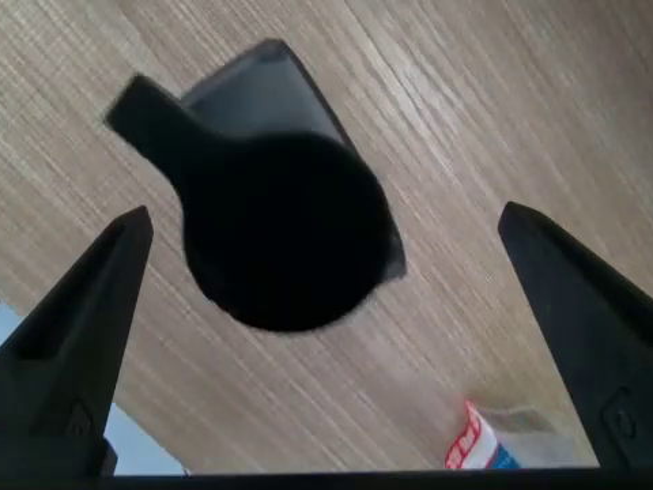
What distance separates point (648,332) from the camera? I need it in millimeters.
82 mm
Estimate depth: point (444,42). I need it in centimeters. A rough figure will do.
19 cm
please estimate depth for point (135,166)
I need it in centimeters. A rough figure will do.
19 cm
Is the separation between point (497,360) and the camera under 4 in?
no
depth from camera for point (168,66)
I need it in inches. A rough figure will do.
7 in
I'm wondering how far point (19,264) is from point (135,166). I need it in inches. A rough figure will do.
3 in
